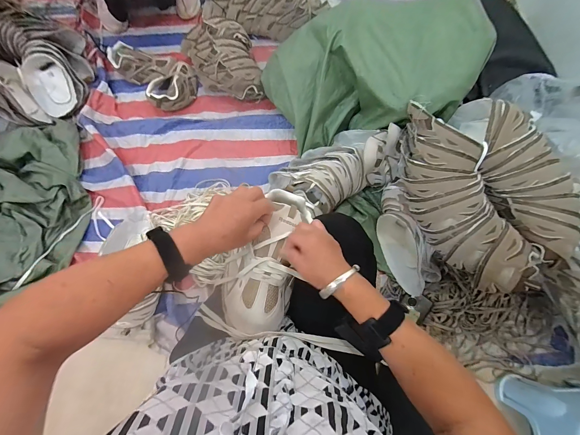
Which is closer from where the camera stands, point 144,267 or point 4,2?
point 144,267

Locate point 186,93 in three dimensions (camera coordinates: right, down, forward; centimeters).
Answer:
(-39.4, -47.5, 99.6)

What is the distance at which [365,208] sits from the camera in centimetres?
85.9

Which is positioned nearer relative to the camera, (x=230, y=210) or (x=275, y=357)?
(x=275, y=357)

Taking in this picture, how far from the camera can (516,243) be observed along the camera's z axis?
531mm

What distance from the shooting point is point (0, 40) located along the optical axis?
0.989 meters

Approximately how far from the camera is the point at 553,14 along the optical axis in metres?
0.958

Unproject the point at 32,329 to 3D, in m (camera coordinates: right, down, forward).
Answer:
(-0.218, 0.095, 0.222)

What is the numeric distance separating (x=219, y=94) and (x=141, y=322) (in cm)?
86.6

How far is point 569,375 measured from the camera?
0.730 m

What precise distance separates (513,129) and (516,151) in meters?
0.054

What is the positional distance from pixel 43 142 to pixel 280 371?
3.733 feet

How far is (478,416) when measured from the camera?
24.9cm

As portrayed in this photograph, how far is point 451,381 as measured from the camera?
259 millimetres

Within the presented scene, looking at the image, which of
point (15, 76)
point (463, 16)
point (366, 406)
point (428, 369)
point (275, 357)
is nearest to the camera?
point (428, 369)

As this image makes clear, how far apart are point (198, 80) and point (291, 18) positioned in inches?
17.57

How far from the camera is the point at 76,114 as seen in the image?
1026 mm

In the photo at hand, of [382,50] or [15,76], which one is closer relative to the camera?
[382,50]

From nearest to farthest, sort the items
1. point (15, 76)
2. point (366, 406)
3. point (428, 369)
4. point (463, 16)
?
point (428, 369), point (366, 406), point (463, 16), point (15, 76)

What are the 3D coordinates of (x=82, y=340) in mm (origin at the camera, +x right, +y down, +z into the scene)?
(-206, 122, 259)

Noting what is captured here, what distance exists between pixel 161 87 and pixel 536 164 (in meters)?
1.252

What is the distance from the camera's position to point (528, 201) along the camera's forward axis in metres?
0.578

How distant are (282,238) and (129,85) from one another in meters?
1.074
